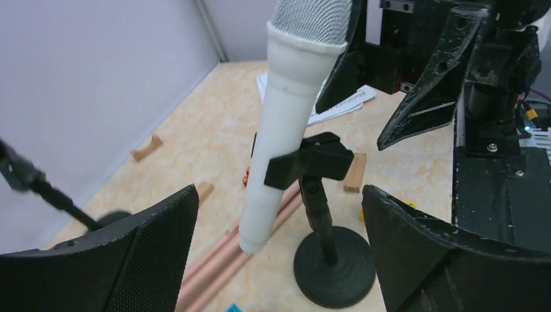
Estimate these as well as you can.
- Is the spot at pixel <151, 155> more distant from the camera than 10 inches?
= yes
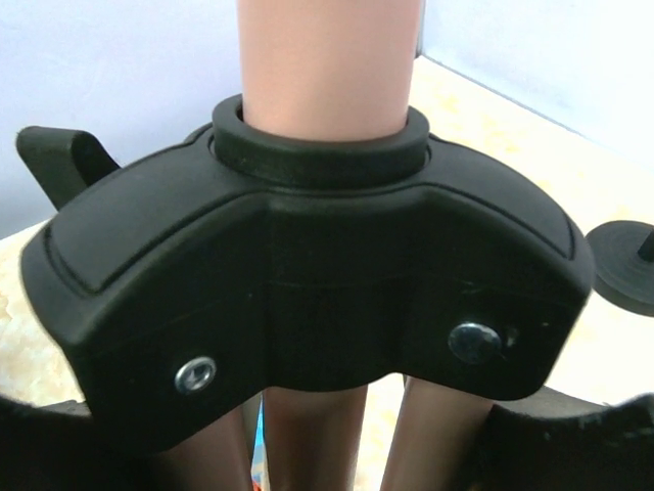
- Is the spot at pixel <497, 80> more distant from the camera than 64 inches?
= no
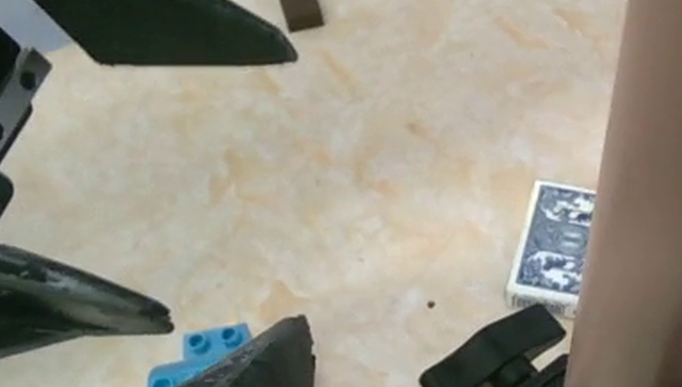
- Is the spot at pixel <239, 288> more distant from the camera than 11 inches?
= yes
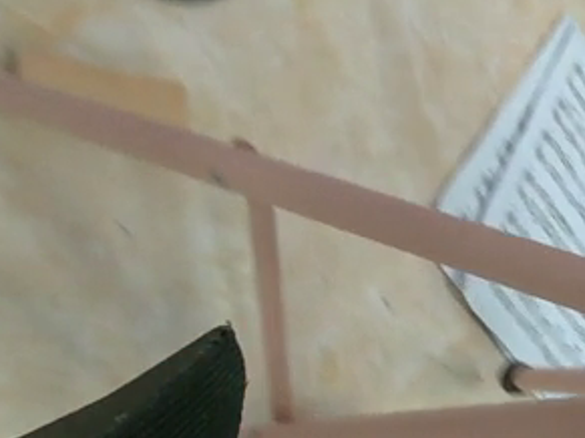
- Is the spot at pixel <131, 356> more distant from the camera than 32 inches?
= no
